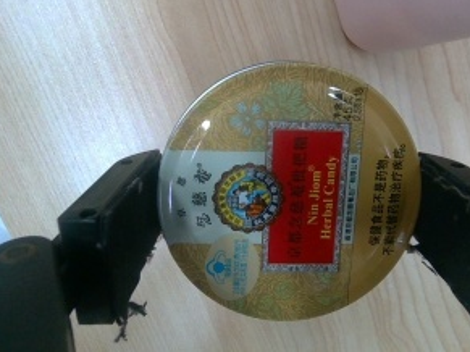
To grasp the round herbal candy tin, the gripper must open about 62mm.
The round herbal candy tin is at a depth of 81mm.
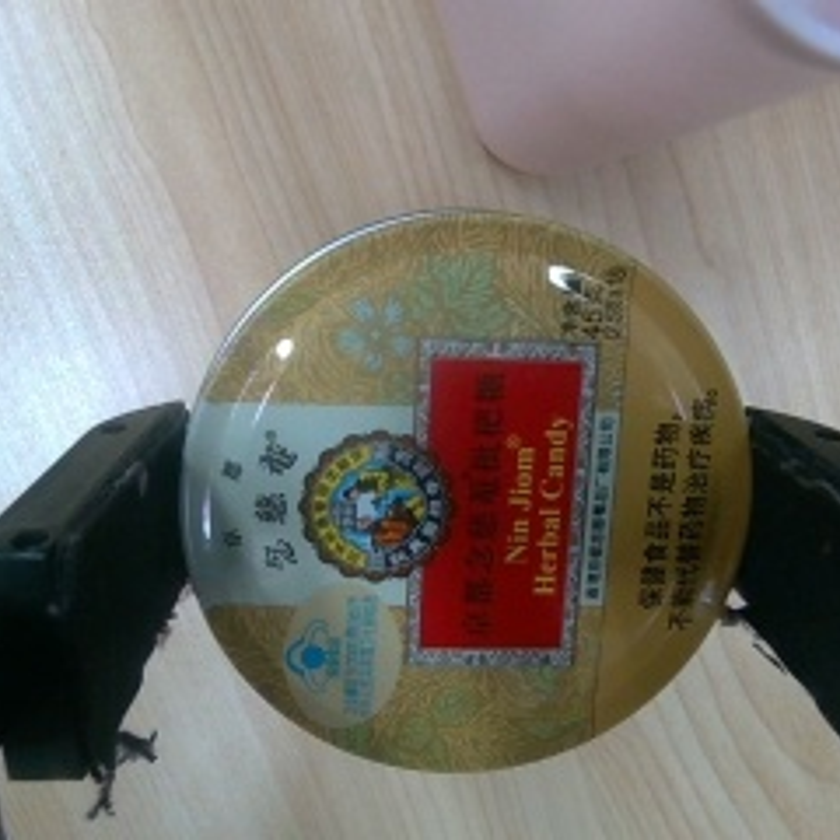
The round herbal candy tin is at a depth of 83mm.
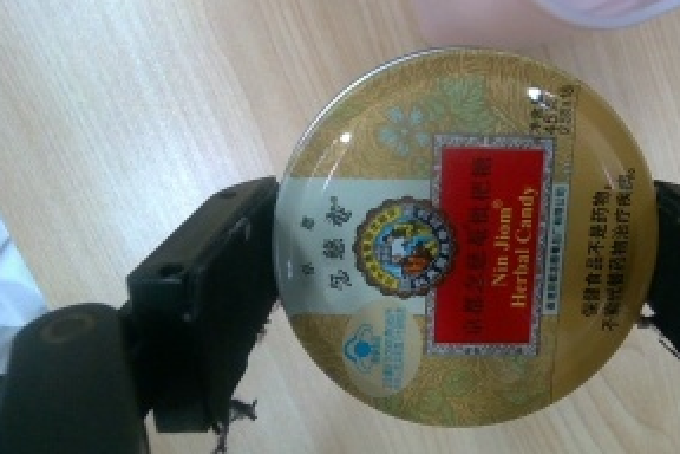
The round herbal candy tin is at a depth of 84mm.
